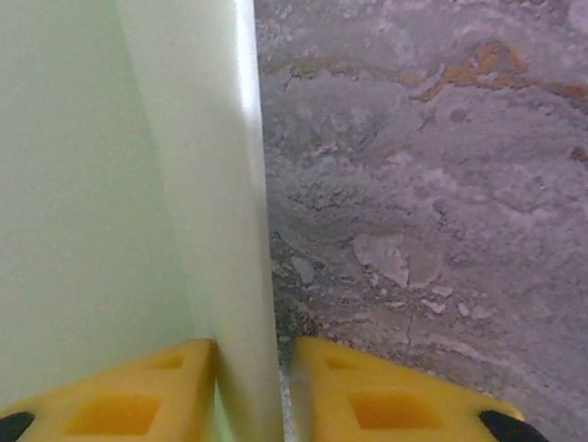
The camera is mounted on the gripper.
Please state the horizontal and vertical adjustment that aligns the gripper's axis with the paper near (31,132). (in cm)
Left 4.8 cm, up 3.6 cm
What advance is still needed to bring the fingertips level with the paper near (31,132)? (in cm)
3.0 cm
